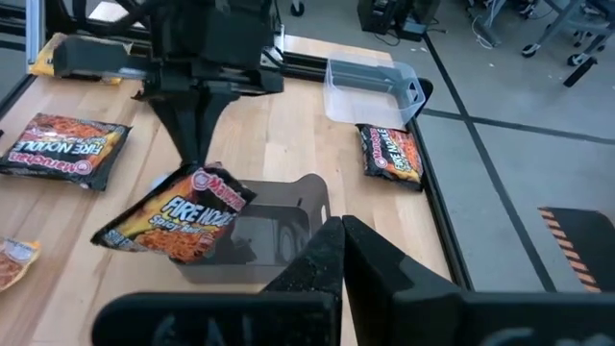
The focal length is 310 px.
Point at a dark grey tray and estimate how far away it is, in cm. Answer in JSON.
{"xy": [279, 222], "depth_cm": 47.7}
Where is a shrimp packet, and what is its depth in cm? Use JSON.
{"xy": [174, 225], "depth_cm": 25.1}
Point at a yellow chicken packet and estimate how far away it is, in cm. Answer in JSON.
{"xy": [41, 68], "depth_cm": 53.3}
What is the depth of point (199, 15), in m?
0.23
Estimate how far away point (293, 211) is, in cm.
49.2
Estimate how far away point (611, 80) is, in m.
3.19
